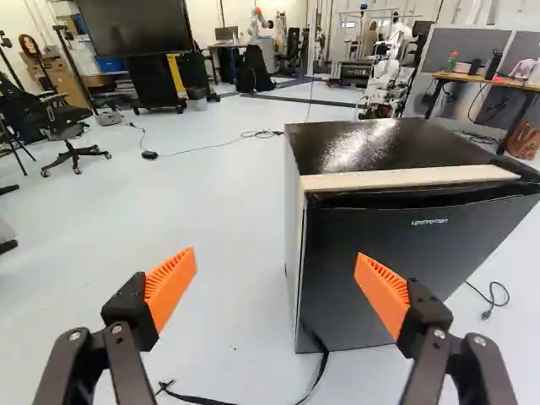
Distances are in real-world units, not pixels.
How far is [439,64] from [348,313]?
11.469 feet

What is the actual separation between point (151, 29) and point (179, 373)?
12.440 ft

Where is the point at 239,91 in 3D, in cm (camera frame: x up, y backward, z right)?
(322.5, -542.4, -106.9)

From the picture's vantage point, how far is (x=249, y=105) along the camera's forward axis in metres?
4.28

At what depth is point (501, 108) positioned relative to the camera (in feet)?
7.76

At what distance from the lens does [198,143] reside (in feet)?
8.80

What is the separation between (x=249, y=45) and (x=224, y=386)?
610.8 cm

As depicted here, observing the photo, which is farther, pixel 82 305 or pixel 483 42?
pixel 483 42

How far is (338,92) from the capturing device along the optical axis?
5172 mm

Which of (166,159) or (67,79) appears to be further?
(67,79)

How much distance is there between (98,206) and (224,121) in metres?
2.41

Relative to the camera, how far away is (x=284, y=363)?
80.1 cm

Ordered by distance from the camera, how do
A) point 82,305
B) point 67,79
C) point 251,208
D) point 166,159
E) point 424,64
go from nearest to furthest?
point 82,305 < point 251,208 < point 166,159 < point 424,64 < point 67,79

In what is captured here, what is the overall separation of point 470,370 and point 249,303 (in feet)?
3.30

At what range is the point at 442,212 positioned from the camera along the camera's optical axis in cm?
36.7

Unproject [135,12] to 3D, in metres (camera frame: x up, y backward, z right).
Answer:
(2.561, -2.484, -1.848)

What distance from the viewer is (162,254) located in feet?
4.08

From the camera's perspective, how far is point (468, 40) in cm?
226.6

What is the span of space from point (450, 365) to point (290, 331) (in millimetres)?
913

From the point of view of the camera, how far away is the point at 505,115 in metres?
2.36

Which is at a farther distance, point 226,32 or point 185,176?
point 226,32

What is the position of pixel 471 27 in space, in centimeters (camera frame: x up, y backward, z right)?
(212.2, -219.3, 222.3)

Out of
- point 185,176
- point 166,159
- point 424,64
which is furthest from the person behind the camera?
point 424,64
